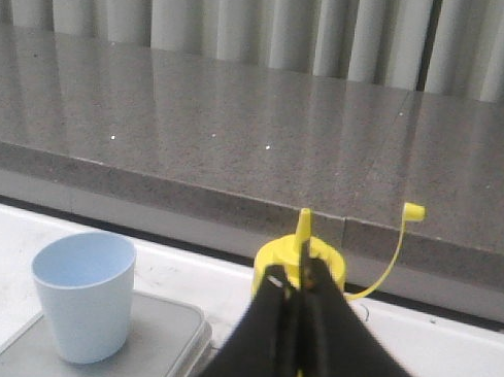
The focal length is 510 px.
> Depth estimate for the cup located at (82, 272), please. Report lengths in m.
0.416 metres
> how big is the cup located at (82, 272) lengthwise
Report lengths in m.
0.101 metres
